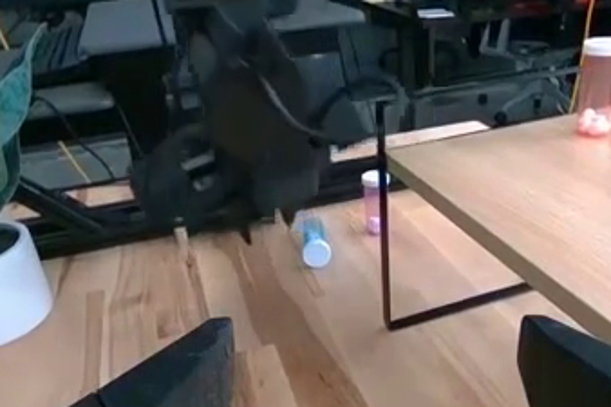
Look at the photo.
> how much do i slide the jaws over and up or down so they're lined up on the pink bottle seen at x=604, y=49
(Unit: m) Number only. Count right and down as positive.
(0.165, -0.037)
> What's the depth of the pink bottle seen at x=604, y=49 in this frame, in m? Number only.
0.375
